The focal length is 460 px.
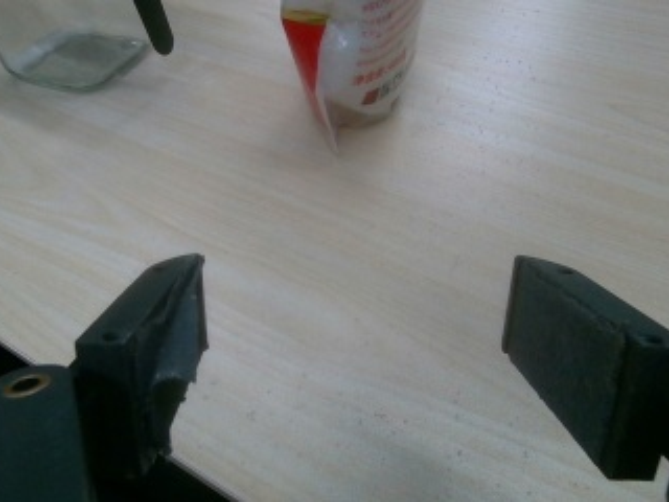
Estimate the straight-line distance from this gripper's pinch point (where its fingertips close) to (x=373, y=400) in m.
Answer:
0.058

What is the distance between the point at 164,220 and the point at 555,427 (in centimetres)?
16.9

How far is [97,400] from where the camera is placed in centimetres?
6.5

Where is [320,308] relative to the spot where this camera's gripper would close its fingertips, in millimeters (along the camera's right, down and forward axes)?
(-9, 15, 60)

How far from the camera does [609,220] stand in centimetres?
20.0

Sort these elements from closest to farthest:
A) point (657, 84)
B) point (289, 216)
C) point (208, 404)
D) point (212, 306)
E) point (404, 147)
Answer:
point (208, 404) → point (212, 306) → point (289, 216) → point (404, 147) → point (657, 84)

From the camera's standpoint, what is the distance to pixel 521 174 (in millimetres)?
217

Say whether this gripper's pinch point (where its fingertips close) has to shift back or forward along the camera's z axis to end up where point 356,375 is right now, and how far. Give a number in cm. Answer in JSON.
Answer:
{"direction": "forward", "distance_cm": 4.4}

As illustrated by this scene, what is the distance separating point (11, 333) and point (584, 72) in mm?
318

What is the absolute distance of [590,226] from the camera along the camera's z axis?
19.8 centimetres

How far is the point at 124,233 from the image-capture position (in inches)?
7.64

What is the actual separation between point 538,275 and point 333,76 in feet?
0.436

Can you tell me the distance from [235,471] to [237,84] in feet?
0.687

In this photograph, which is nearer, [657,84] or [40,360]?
[40,360]

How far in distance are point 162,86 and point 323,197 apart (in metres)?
0.133

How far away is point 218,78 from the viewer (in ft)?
0.878

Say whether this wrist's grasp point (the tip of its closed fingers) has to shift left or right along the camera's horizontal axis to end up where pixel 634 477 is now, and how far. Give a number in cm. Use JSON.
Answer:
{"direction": "right", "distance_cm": 4.4}

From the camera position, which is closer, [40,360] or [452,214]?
[40,360]

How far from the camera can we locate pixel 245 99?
0.254 metres

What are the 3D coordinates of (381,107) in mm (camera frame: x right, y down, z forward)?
(23, -71, 225)

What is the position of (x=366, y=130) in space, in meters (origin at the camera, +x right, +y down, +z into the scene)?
(0.017, -0.062, 0.237)

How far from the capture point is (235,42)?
294 millimetres

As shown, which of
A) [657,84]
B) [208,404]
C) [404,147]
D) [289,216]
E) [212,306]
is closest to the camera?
[208,404]

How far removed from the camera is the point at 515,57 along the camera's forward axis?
0.280m

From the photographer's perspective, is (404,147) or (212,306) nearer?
(212,306)

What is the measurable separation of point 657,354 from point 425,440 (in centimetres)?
9.0

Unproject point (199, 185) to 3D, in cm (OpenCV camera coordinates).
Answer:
(-6.4, -3.1, 21.3)
